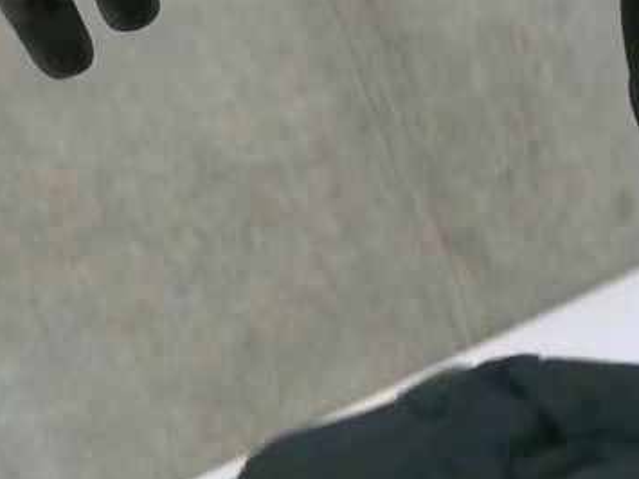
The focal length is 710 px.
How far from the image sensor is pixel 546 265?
0.73m

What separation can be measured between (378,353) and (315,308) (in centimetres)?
8.1

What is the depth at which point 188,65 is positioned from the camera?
642mm

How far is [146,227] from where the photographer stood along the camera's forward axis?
2.144 feet

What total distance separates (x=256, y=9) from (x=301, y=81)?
0.251 feet

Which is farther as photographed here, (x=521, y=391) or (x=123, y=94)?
(x=123, y=94)

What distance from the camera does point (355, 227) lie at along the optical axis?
2.264ft

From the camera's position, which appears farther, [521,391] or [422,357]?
[422,357]

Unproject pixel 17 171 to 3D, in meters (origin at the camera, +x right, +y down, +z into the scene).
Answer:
(-0.266, -0.060, 0.627)

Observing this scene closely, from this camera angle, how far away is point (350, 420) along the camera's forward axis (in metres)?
0.46

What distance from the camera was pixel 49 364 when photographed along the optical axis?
65.4 cm

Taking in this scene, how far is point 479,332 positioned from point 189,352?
0.29 meters

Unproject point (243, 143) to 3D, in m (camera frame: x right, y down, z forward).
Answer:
(-0.070, -0.090, 0.660)

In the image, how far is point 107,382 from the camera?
665mm

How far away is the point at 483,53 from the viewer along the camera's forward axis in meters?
0.69

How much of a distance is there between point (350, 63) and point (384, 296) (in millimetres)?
229

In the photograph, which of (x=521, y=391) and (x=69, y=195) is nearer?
(x=521, y=391)

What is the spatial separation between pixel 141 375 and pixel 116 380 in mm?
23

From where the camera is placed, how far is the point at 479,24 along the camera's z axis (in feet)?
2.25

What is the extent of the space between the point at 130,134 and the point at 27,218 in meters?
0.12

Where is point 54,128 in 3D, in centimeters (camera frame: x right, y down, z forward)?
(-23.3, -9.8, 62.8)
